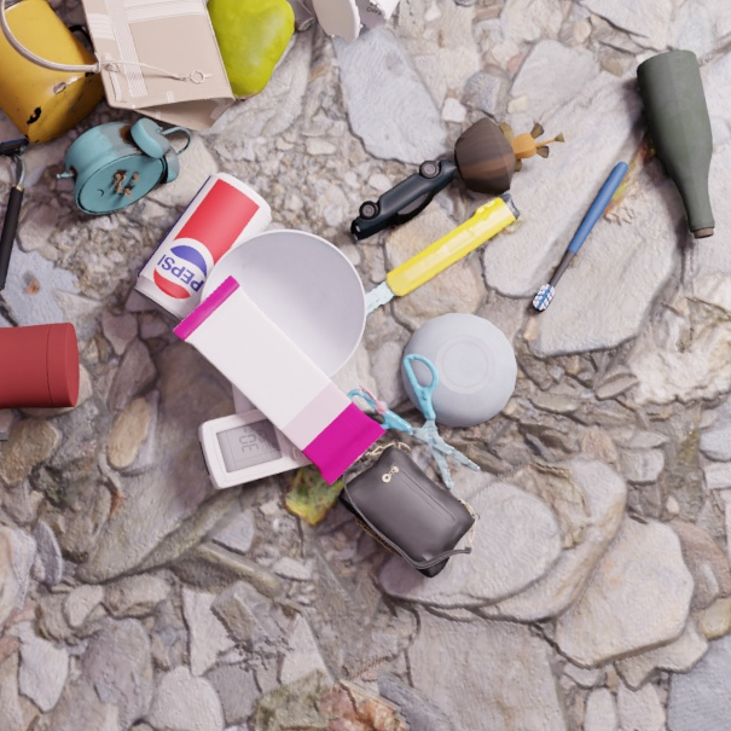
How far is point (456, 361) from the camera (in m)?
0.983
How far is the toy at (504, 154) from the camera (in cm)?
103.0
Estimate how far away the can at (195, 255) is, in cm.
101.0
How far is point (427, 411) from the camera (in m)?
0.982
